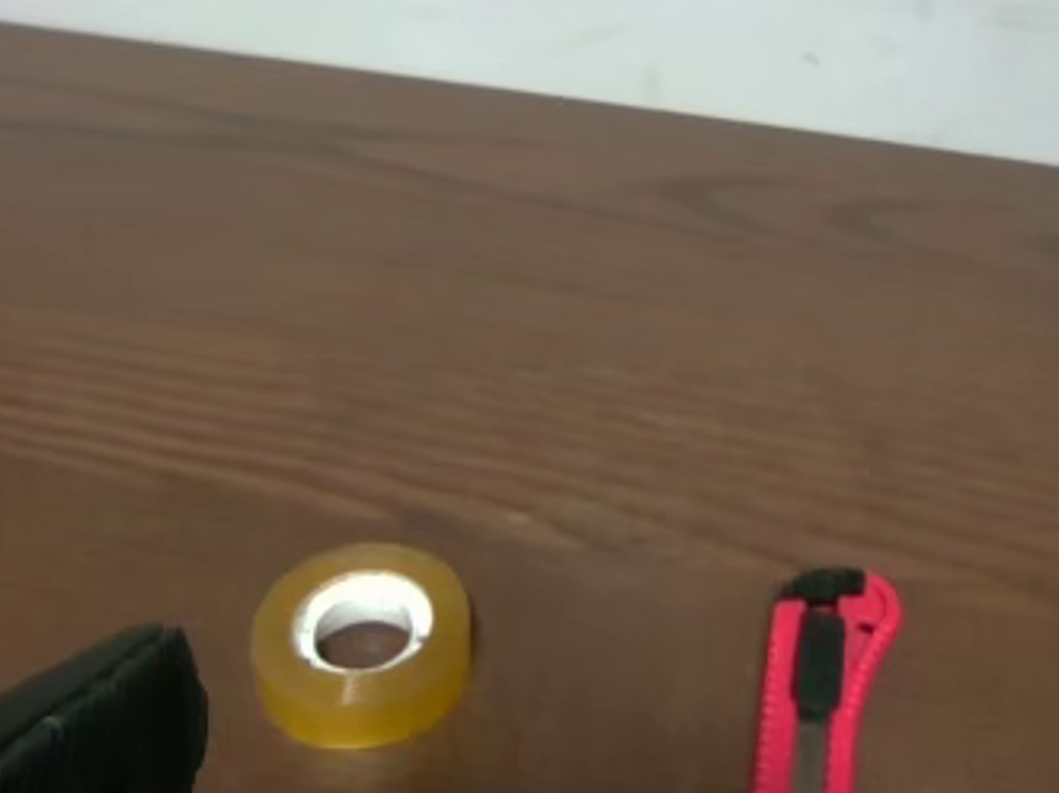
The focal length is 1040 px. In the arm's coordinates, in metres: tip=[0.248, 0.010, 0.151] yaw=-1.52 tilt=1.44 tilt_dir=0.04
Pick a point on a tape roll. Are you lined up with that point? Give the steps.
Tape roll: at (356, 586)
Where the gripper would land if lowered vertically: below the picture
Gap right in the picture ≈ -0.072 m
Gap up in the picture ≈ 0.138 m
Picture right, in the arm's axes = (cos(yaw), sin(yaw)) = (cos(-1.52), sin(-1.52)) = (0.051, -0.999)
Picture up, in the arm's axes = (-sin(yaw), cos(yaw)) = (0.999, 0.051)
Move = gap right · picture right + gap up · picture up = -0.072 · (0.051, -0.999) + 0.138 · (0.999, 0.051) = (0.134, 0.079) m
New position = tip + move = (0.248, 0.010) + (0.134, 0.079) = (0.382, 0.089) m
Length of the move = √(0.134² + 0.079²) = 0.156 m
Lined up (within 0.02 m)? 0.156 ≥ 0.02, so no
